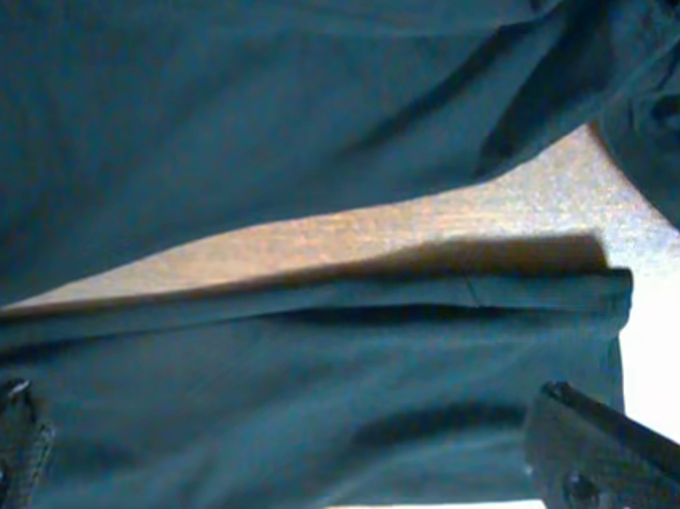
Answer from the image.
the black garment at (315,395) left-right relation to gripper: right
